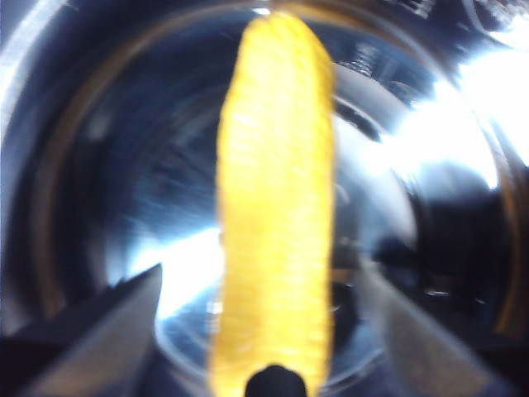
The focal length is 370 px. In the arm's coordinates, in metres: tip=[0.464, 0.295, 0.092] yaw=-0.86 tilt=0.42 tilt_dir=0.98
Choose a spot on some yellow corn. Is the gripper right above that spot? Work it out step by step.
Yellow corn: at (276, 208)
Going straight down, the gripper lands at: (270, 269)
Offset right in the image ≈ 0.002 m
Offset up in the image ≈ 0.022 m
Image right, in the arm's axes = (cos(yaw), sin(yaw)) = (cos(-0.86), sin(-0.86)) = (0.652, -0.758)
Image up, in the arm's axes = (-sin(yaw), cos(yaw)) = (0.758, 0.652)
Move = offset right × image right + offset up × image up = 0.002 × (0.652, -0.758) + 0.022 × (0.758, 0.652) = (0.018, 0.013) m
Target = tip + move = (0.464, 0.295) + (0.018, 0.013) = (0.482, 0.308) m
Distance to move = √(0.018² + 0.013²) = 0.022 m
Lined up (within 0.02 m)? 0.022 ≥ 0.02, so no
